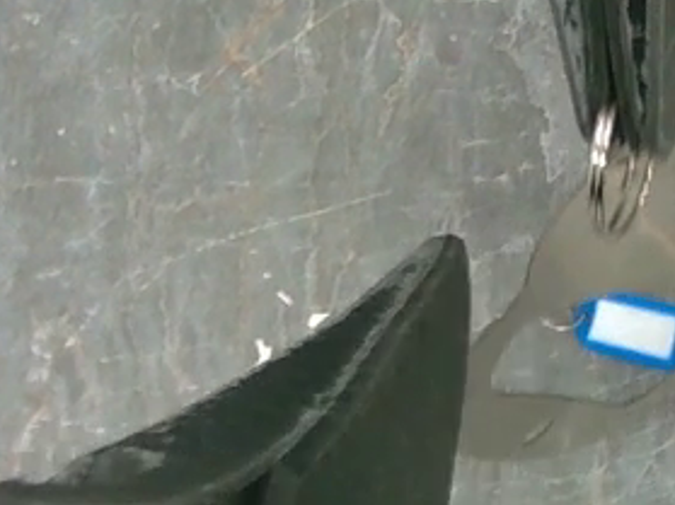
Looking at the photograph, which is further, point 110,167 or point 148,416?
point 110,167

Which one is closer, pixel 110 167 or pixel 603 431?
pixel 603 431

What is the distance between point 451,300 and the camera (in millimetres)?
135

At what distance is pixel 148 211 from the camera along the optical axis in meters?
0.472

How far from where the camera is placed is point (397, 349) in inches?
4.18

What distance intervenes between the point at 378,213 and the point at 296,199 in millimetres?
38

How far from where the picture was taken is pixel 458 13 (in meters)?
0.420

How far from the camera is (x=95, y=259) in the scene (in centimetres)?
48.0

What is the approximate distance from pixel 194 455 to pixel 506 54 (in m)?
0.342

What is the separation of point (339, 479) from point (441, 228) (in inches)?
12.49

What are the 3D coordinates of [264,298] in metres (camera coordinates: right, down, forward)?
(-0.025, 0.017, 0.433)

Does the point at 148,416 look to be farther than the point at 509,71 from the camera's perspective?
Yes

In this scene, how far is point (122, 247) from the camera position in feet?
1.556

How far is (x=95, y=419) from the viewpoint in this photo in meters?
0.459

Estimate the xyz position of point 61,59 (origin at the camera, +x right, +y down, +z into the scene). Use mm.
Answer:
(-121, -90, 520)

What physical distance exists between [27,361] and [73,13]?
0.526 ft

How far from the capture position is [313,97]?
445mm

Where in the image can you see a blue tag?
(635, 329)
